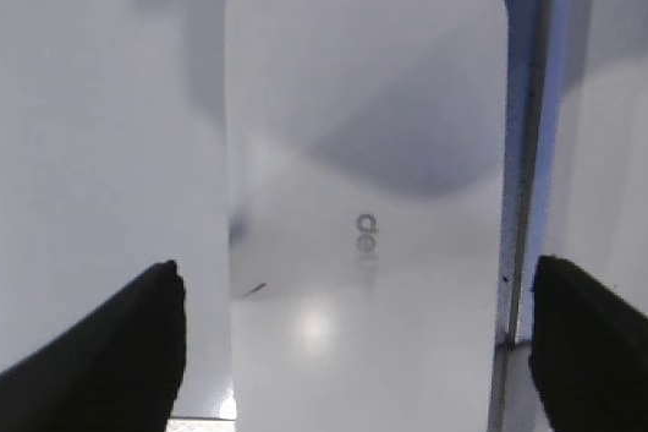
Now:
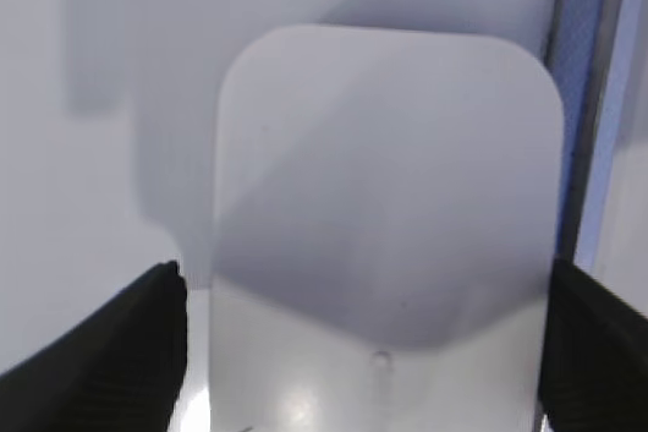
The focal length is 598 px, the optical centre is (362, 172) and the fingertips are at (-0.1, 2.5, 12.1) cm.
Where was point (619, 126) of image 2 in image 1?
[568, 45]
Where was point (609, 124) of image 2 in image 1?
[559, 40]
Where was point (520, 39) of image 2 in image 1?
out of view
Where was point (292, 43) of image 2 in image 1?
out of view
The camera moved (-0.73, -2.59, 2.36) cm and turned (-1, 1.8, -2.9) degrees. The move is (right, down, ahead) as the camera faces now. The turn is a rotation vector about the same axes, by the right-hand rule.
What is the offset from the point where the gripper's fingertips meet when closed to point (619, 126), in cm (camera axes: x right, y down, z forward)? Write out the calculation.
In image 1: (568, 45)
Lens distortion: small
With the camera's turn undone = (568, 45) rotated by (1, -1.8, 2.9) degrees = (554, 45)
Shift in y = 45 - 126 = -81 px
Pixels from centre = 45 - 172 = -127 px
Depth = (focal length * move down - pixels from centre * move ahead) / shift = (598 * (-2.59) - (-127) * 2.36) / (-81) = (-1548.82 - (-299.72)) / (-81) = -1249.1 / (-81) = 15.4 cm
Right of the camera = (x - centre x) * depth / focal length = (619 - 362) * 15.4 / 598 = 6.6 cm
Down from the camera = (y - centre y) * depth / focal length = (126 - 172) * 15.4 / 598 = -1.2 cm
From the fingertips = (right, down, depth) - fingertips = (6.6, -1.2, 15.4) - (-0.1, 2.5, 12.1) = (6.7, -3.7, 3.3) cm
Would the fingertips close on that exact spot? no
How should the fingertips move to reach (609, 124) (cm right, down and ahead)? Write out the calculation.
In image 1: (559, 40)
Lens distortion: small
With the camera's turn undone = (559, 40) rotated by (1, -1.8, 2.9) degrees = (546, 40)
Shift in y = 40 - 124 = -84 px
Pixels from centre = 40 - 172 = -132 px
Depth = (focal length * move down - pixels from centre * move ahead) / shift = (598 * (-2.59) - (-132) * 2.36) / (-84) = (-1548.82 - (-311.52)) / (-84) = -1237.3 / (-84) = 14.7 cm
Right of the camera = (x - centre x) * depth / focal length = (609 - 362) * 14.7 / 598 = 6.1 cm
Down from the camera = (y - centre y) * depth / focal length = (124 - 172) * 14.7 / 598 = -1.2 cm
From the fingertips = (right, down, depth) - fingertips = (6.1, -1.2, 14.7) - (-0.1, 2.5, 12.1) = (6.2, -3.7, 2.6) cm
Would the fingertips close on that exact spot? no
